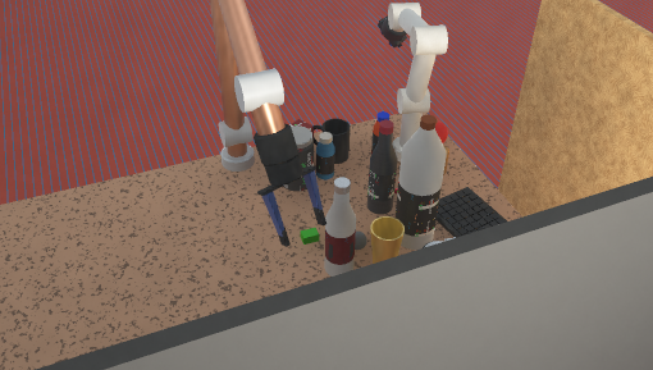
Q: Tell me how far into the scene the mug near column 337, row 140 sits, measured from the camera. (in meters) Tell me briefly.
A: It's 1.57 m away.
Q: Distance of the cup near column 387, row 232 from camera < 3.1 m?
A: Yes.
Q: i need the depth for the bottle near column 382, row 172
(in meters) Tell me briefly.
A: 1.40 m from the camera.
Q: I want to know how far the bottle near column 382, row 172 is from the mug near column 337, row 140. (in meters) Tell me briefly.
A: 0.21 m or so.
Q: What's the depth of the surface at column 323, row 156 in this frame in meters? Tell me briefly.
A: Looks like 1.53 m.
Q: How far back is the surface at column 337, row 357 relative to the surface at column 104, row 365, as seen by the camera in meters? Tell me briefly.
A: Depth difference is 0.12 m.
